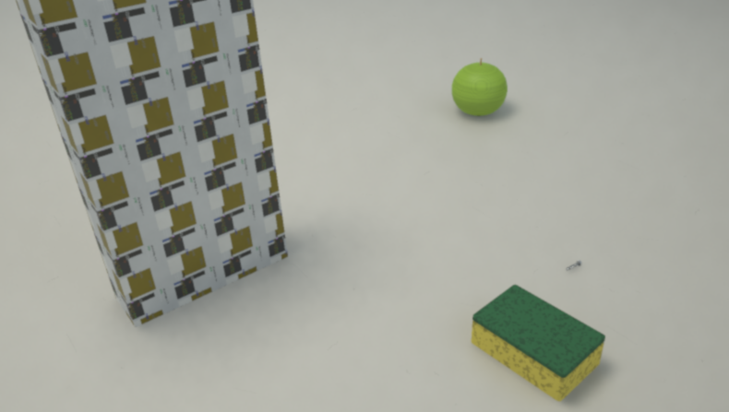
Operator: Depth to the sponge at (537, 341), please. Use centimetres. A rough figure will do.
Robot: Estimated at 53 cm.
Operator: Point (138, 217) is how far from the camera (centimetres)? A rough figure will do.
Robot: It's about 57 cm away.
Operator: Which is the more distant of point (420, 96) and point (138, 185)?
Robot: Point (420, 96) sits farther back.
Operator: Of point (601, 88) and point (612, 28), which sits deeper in the scene?
Robot: Point (612, 28).
